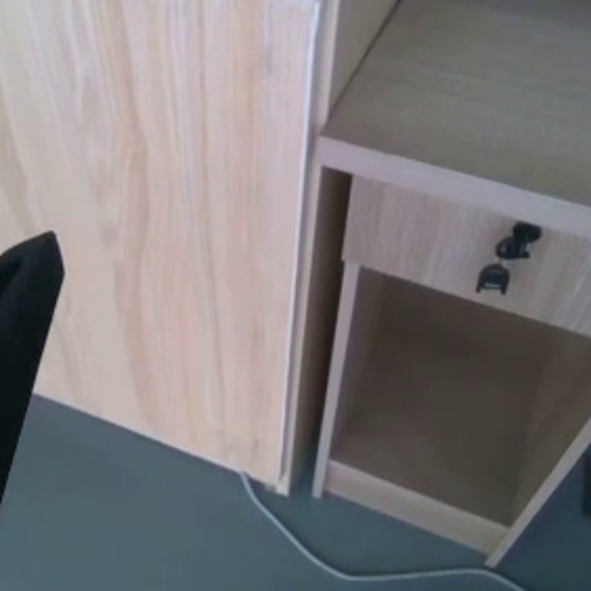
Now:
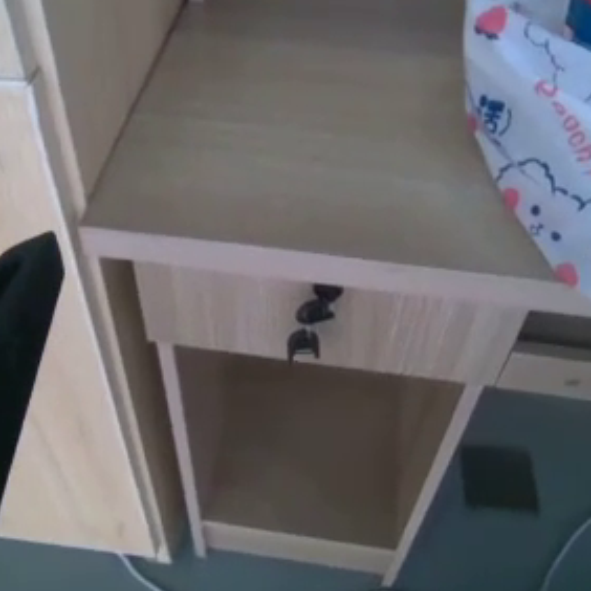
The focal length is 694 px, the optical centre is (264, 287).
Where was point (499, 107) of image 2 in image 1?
out of view
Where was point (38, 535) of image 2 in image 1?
[179, 440]
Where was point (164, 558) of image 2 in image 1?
[283, 489]
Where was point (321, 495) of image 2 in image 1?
[444, 462]
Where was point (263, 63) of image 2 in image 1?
[489, 29]
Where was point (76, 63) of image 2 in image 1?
out of view
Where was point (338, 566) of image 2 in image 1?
[446, 536]
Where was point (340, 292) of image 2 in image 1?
[539, 235]
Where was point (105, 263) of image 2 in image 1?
[327, 173]
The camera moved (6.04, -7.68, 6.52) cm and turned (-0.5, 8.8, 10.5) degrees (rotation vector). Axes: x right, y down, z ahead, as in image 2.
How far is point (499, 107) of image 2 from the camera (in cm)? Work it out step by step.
In image 1: out of view, so can't triangulate
Depth by eye ≈ 46.2 cm
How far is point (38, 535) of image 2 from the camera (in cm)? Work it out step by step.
In image 1: (179, 440)
Lens distortion: small
Corrected for the turn = (179, 440) rotated by (0.5, -8.8, -10.5) degrees = (99, 461)
Disparity in y = 461 - 535 = -74 px
Pixels from centre = 461 - 287 = 174 px
Depth = (focal length · move down - pixels from centre · move ahead) / disparity = (694 · (-7.68) - 174 · 6.52) / (-74) = (-5329.92 - 1134.48) / (-74) = -6464.4 / (-74) = 87.4 cm
